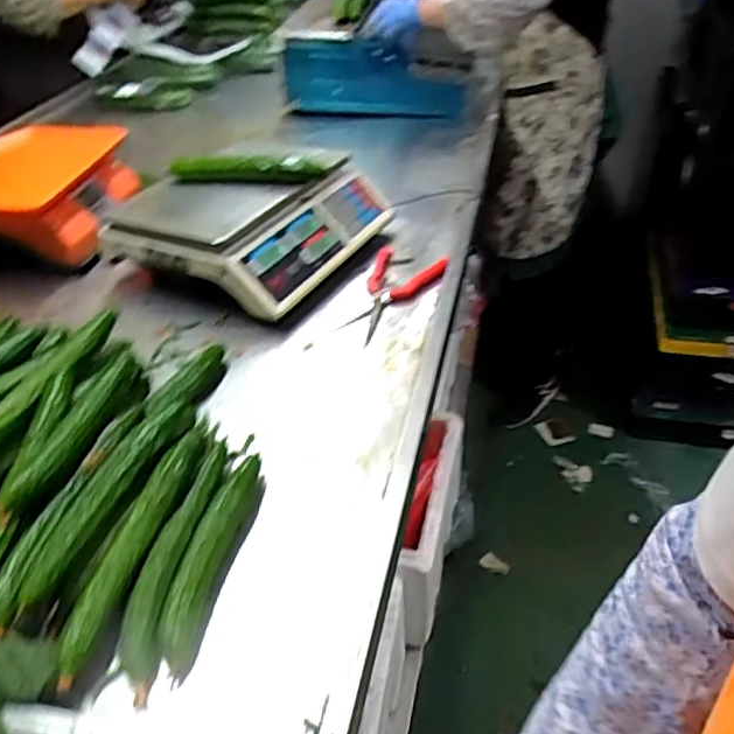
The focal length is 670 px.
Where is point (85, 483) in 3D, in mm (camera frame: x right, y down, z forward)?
(-259, 108, 628)

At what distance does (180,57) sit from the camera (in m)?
1.846

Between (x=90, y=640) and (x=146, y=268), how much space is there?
0.573 metres

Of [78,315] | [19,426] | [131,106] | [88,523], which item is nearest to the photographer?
[88,523]

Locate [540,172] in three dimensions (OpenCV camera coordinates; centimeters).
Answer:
(39.0, -43.6, 150.2)

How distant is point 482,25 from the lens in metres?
1.254

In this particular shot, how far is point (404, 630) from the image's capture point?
117.4 centimetres

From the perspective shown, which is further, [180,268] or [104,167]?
[104,167]

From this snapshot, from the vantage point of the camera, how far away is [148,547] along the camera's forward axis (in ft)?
1.962

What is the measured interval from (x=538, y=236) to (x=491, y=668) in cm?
96.1

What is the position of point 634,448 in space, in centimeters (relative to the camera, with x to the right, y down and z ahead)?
(69.6, 21.3, 173.1)

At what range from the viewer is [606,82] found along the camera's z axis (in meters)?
1.406

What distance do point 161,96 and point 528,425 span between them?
1.261 metres

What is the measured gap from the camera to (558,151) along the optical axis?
4.842 feet

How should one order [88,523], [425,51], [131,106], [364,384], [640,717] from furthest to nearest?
[131,106]
[425,51]
[364,384]
[88,523]
[640,717]

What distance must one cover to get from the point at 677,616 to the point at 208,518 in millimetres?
413

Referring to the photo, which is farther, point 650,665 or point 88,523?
point 88,523

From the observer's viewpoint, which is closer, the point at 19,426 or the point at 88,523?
the point at 88,523

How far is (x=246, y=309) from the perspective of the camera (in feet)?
2.988

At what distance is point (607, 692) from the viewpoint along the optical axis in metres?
0.373

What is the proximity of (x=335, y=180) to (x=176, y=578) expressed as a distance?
0.678 metres

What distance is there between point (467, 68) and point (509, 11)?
0.704 feet

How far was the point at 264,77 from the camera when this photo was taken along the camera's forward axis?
65.03 inches
